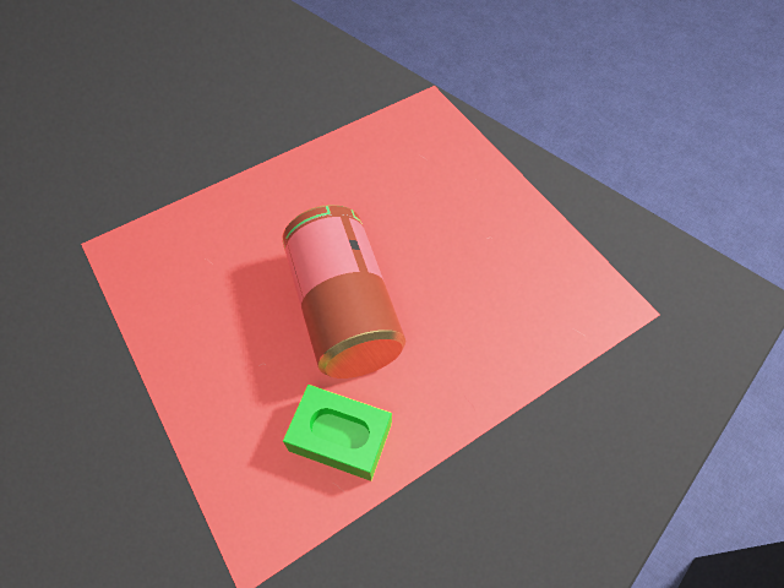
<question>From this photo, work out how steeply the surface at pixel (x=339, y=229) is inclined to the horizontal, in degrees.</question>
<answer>19 degrees</answer>
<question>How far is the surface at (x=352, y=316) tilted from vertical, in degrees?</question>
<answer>87 degrees</answer>
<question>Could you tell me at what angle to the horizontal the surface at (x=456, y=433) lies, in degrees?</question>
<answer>0 degrees</answer>
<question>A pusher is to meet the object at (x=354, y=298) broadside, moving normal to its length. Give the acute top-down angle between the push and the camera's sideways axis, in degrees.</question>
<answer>19 degrees</answer>
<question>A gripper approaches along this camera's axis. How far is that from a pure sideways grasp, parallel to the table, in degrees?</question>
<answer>60 degrees</answer>
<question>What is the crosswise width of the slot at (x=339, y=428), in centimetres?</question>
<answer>2 centimetres</answer>
